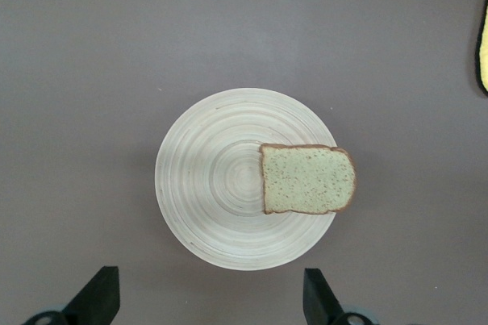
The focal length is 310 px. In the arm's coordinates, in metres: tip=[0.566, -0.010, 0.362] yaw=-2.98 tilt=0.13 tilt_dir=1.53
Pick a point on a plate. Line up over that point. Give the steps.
Plate: pixel (214, 193)
Going straight down, the gripper lands at: (231, 147)
Offset right in the picture ≈ -0.030 m
Offset up in the picture ≈ -0.078 m
Picture right, in the arm's axes = (cos(yaw), sin(yaw)) = (cos(-2.98), sin(-2.98)) = (-0.987, -0.161)
Picture up, in the arm's axes = (-sin(yaw), cos(yaw)) = (0.161, -0.987)
Move = offset right * picture right + offset up * picture up = -0.030 * (-0.987, -0.161) + (-0.078) * (0.161, -0.987) = (0.017, 0.082) m
Target = tip + move = (0.566, -0.010) + (0.017, 0.082) = (0.583, 0.072) m
Length of the move = sqrt(0.017^2 + 0.082^2) = 0.084 m
Already lined up (within 0.02 m)? 0.084 >= 0.02, so no
